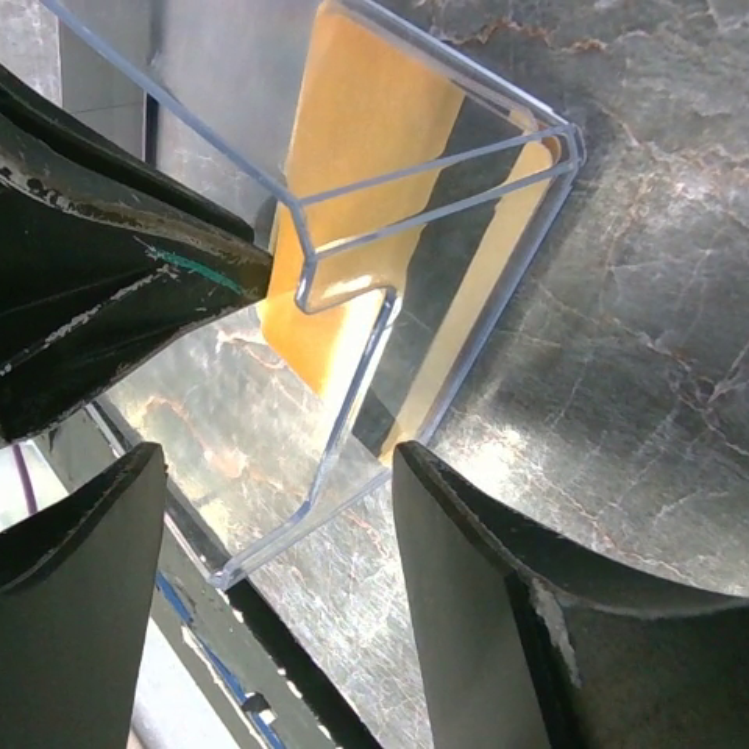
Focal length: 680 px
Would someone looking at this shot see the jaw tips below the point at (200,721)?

No.

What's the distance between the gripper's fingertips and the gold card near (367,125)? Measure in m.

About 0.073 m.

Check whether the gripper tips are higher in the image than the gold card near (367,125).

No.

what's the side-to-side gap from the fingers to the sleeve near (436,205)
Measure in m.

Right by 0.032 m.

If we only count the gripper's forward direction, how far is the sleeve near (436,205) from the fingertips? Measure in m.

About 0.031 m.

